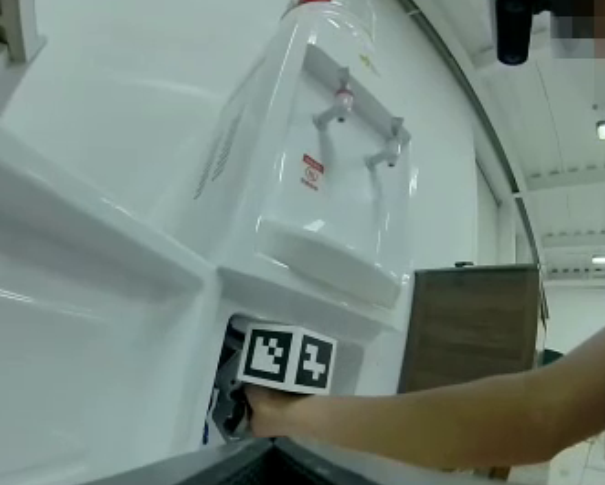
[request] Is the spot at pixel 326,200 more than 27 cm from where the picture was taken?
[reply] yes
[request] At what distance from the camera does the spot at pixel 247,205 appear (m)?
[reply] around 0.261 m
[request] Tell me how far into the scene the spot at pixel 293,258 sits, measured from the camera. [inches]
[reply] around 10.7 in
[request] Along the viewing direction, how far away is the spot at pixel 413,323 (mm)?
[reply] around 1036 mm
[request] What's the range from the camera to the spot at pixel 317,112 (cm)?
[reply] around 39.6 cm
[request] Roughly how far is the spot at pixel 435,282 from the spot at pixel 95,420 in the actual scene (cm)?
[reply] around 113.1 cm
